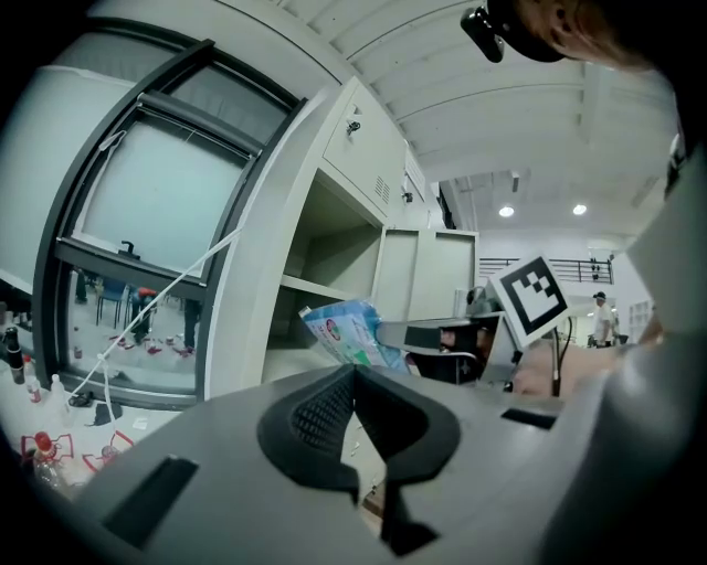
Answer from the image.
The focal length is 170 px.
- depth of the point at [461, 185]
(A) 227.1 inches (B) 156.1 inches
- (B)
- is the camera less than 3.5 inches away from the packet at [346, 330]
(A) No (B) Yes
- (A)
- What is the distance between the camera and the point at [393, 232]?
(A) 31.9 inches (B) 17.8 inches
- (B)
- If I drew a straight line from the packet at [346, 330] to the point at [393, 232], how long would it be?
(A) 25.7 inches (B) 13.5 inches
- (B)
- Answer this for the image: the point at [256, 304] closer to the camera than the point at [287, 148]?
(A) No (B) Yes
- (B)
